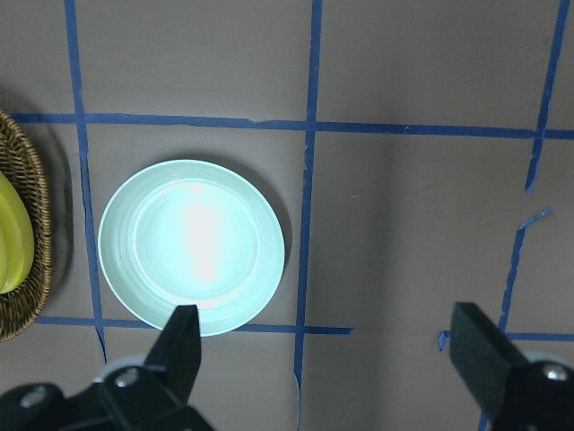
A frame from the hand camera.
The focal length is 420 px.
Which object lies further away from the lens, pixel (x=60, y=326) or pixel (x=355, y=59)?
pixel (x=60, y=326)
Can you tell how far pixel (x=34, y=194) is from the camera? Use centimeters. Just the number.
43.5
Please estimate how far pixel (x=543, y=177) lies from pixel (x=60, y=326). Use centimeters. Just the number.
57.3
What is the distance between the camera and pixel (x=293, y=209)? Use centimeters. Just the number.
45.8
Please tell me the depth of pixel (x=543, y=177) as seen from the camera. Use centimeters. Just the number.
44.8
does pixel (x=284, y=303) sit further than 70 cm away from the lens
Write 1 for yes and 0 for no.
0
